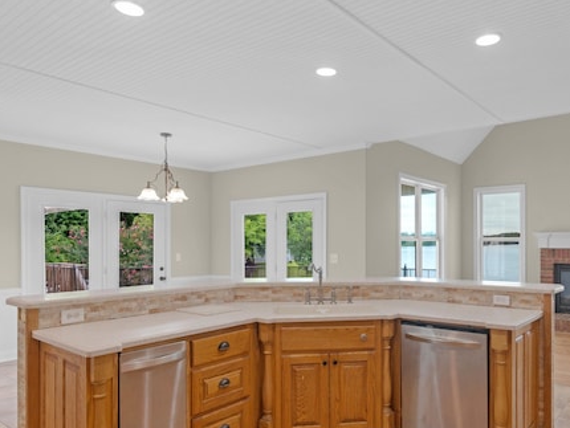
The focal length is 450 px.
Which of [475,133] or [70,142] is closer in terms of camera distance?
[70,142]

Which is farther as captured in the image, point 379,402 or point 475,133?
point 475,133

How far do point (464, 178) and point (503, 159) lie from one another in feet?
2.36

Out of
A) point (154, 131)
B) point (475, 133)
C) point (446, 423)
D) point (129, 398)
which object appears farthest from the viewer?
point (475, 133)

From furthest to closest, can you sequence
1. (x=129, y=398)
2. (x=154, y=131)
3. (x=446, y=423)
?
1. (x=154, y=131)
2. (x=446, y=423)
3. (x=129, y=398)

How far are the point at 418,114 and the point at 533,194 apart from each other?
4.21 metres

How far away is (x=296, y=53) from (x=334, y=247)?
3.31 meters

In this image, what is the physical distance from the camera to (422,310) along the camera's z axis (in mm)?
3047

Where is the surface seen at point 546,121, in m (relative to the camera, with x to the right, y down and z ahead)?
(4.32, -1.52, 7.36)

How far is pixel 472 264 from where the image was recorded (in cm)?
808

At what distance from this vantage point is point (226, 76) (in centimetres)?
353

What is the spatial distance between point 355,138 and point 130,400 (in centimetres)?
407

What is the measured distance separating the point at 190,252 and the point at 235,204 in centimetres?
104

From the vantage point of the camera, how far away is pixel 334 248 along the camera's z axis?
19.6ft

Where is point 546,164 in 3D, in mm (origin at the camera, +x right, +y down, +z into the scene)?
(4343, -807, 7345)

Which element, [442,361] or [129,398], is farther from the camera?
[442,361]

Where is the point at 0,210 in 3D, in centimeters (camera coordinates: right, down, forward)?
(-320, -3, 537)

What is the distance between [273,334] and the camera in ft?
9.60

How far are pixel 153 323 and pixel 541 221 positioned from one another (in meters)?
6.89

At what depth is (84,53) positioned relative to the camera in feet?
10.4

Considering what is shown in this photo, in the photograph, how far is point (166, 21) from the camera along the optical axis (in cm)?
269

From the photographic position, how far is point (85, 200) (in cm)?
610

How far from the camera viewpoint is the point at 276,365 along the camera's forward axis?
115 inches
